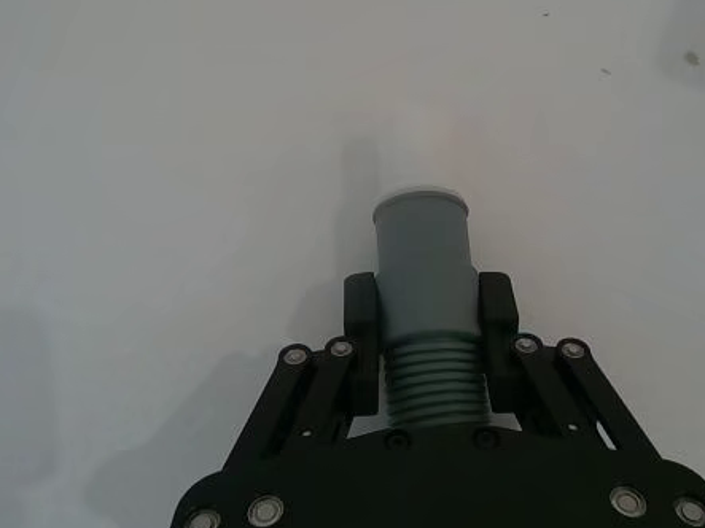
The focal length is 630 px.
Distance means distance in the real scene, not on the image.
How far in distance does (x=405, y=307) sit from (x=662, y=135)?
11.1cm

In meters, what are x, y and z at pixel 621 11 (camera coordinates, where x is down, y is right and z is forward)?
(-0.094, 0.100, 0.219)

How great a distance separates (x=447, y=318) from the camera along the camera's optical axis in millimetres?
151

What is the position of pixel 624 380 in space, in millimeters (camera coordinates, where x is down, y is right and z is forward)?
(31, 72, 163)

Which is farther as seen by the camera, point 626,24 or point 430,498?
point 626,24

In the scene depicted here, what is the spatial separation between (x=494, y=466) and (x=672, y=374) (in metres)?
0.08

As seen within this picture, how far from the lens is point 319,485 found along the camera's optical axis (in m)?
0.11

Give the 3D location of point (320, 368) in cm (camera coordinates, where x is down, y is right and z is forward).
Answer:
(2.4, -0.7, 14.8)

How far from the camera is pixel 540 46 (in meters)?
0.21

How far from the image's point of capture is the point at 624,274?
174 mm

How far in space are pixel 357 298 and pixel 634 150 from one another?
0.351 ft

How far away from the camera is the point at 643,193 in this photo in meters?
0.19

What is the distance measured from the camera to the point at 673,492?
0.10 metres

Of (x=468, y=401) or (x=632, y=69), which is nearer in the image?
(x=468, y=401)

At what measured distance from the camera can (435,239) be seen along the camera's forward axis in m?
0.16

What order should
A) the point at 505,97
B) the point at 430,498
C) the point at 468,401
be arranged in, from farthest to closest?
the point at 505,97 > the point at 468,401 > the point at 430,498

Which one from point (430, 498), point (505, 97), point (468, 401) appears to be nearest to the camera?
point (430, 498)

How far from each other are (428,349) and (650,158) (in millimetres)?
103

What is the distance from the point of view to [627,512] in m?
0.10

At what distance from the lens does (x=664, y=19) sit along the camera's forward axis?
216 millimetres

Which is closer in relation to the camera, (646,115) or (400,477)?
(400,477)

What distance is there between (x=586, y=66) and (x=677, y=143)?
42 millimetres

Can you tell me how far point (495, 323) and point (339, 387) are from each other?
0.134ft
